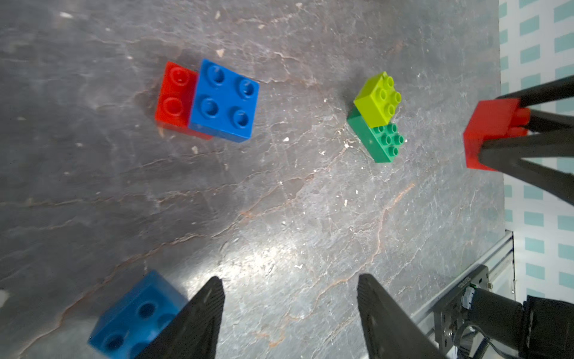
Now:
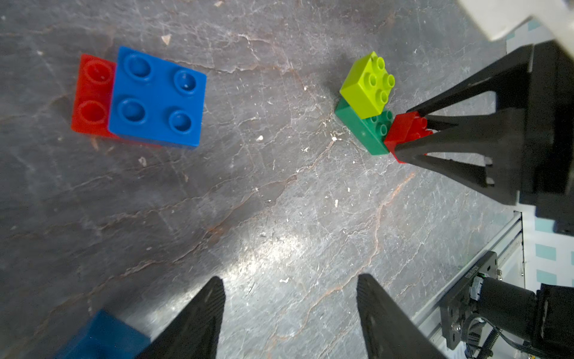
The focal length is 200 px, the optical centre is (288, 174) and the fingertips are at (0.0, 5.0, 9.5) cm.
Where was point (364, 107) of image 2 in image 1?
[373, 117]
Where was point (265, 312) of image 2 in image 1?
[280, 293]
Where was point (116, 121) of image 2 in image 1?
[197, 114]
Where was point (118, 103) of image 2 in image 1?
[201, 100]
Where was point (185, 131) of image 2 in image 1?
[244, 126]
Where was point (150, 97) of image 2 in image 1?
[222, 98]
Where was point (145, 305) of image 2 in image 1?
[187, 271]
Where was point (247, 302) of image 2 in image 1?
[267, 281]
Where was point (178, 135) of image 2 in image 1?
[238, 129]
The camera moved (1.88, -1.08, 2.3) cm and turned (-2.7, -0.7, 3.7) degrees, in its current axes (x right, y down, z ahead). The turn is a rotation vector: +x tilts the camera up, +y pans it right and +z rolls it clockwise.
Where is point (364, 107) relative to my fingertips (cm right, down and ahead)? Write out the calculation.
Match in image 1: (373, 117)
Lens distortion: small
Corrected for the turn = (373, 117) rotated by (2.7, 0.7, -3.7) degrees = (373, 101)
Shift in x = 373 - 364 = 9 px, too small to triangulate
Depth ≈ 16.1 cm
Right of the camera ≈ 6.1 cm
Down from the camera ≈ -5.0 cm
Offset = (right, down, depth) - fingertips = (6.1, -5.0, 16.1) - (0.0, 5.0, 9.5) = (6.1, -10.0, 6.6) cm
Would the fingertips close on that exact spot? no
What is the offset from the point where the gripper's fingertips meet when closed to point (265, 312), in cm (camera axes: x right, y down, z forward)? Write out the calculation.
Match in image 1: (280, 293)
Lens distortion: small
Corrected for the turn = (280, 293) rotated by (2.7, 0.7, -3.7) degrees = (290, 281)
Shift in y = 281 - 312 = -31 px
Pixels from centre = 281 - 174 = 107 px
Depth = (focal length * move down - pixels from centre * move ahead) / shift = (200 * (-1.08) - 107 * 2.3) / (-31) = (-216 - 246.1) / (-31) = -462.1 / (-31) = 14.9 cm
Right of the camera ≈ -1.8 cm
Down from the camera ≈ 9.6 cm
Offset = (right, down, depth) - fingertips = (-1.8, 9.6, 14.9) - (0.0, 5.0, 9.5) = (-1.8, 4.6, 5.4) cm
Would the fingertips close on that exact spot? no
